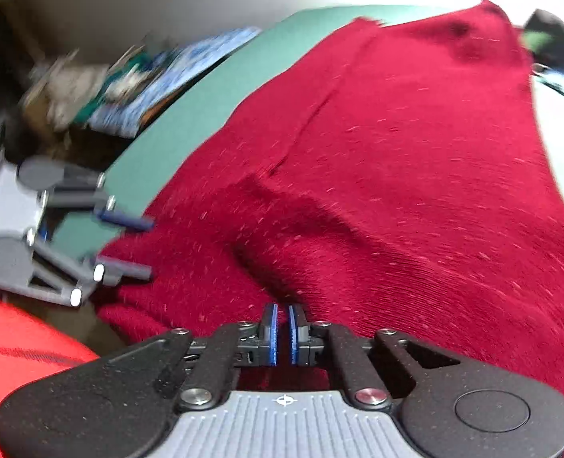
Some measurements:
From where the camera stands, is the spot at pixel (x=499, y=184) or the spot at pixel (x=445, y=145) closer?
spot at pixel (x=499, y=184)
How far does the camera sit from the spot at pixel (x=253, y=254) in centimetres?
20.5
Can you tell me whether the spot at pixel (x=348, y=36) or the spot at pixel (x=138, y=280) is closer to the camera?
spot at pixel (x=138, y=280)
If I'm looking through this camera, how far away is the spot at pixel (x=178, y=250) in centimetres?
22.6
